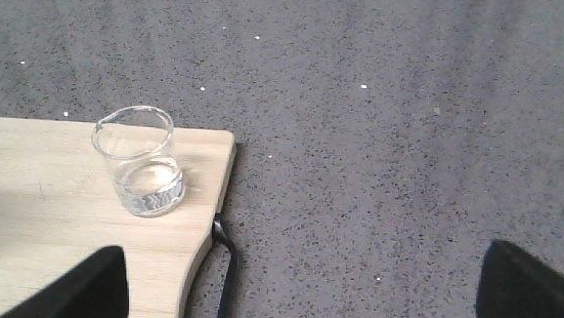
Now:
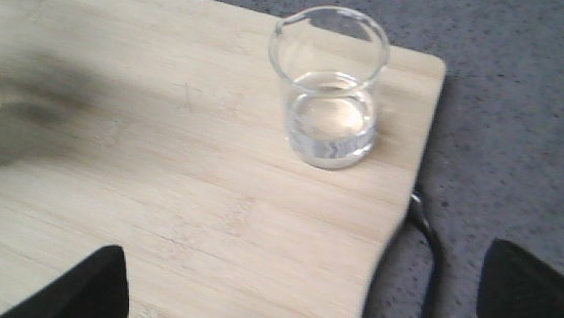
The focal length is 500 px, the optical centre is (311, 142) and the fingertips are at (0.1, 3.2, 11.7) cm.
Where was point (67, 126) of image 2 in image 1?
out of view
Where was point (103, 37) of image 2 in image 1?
out of view
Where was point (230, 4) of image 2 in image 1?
[71, 121]
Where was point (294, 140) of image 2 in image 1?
[124, 202]
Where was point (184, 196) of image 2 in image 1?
[44, 258]
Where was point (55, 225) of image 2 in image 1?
out of view
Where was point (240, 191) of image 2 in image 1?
[87, 245]
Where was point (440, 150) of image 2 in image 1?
[237, 191]
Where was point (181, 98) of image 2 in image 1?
[36, 193]
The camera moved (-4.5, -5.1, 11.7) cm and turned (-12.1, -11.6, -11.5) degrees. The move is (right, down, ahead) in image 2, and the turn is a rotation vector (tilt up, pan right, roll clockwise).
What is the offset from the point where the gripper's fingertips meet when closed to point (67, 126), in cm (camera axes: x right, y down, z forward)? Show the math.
Match in image 1: out of view, so can't triangulate
Depth ≈ 25.5 cm
Right of the camera = (x - centre x) * depth / focal length = (67 - 311) * 25.5 / 500 = -12.4 cm
Down from the camera = (y - centre y) * depth / focal length = (126 - 142) * 25.5 / 500 = -0.8 cm
From the fingertips = (right, down, depth) - fingertips = (-12.4, -0.8, 25.5) - (0.1, 3.2, 11.7) = (-12.5, -4.0, 13.8) cm
Would closing now pinch that exact spot? no
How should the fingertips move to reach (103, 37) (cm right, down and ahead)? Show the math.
Match in image 1: out of view, so can't triangulate
Depth ≈ 29.2 cm
Right of the camera ≈ -12.0 cm
Down from the camera ≈ -6.1 cm
From the fingertips = (right, down, depth) - fingertips = (-12.0, -6.1, 29.2) - (0.1, 3.2, 11.7) = (-12.1, -9.3, 17.5) cm
Would closing now pinch that exact spot? no
